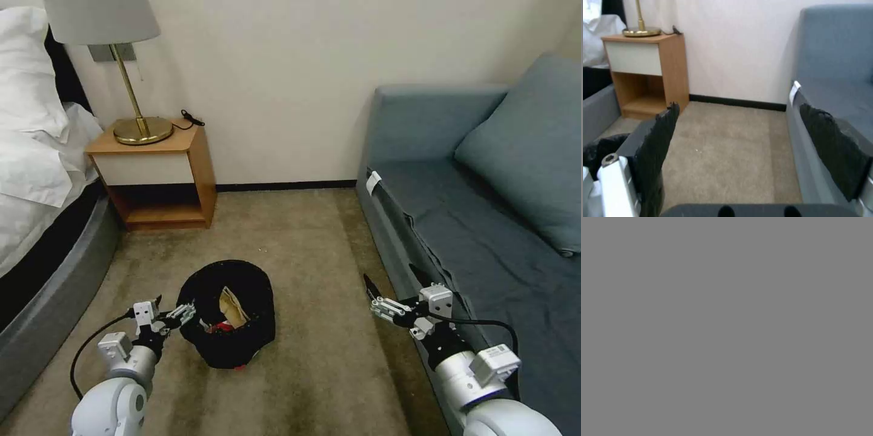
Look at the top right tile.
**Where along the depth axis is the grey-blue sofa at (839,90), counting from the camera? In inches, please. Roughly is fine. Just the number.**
27

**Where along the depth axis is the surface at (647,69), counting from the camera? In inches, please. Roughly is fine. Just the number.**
36

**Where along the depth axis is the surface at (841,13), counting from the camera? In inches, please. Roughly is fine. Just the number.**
31

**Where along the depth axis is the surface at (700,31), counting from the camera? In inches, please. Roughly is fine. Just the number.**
44

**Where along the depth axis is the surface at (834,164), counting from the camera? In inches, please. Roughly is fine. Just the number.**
3

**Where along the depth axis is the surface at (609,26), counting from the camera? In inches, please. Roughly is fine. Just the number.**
41

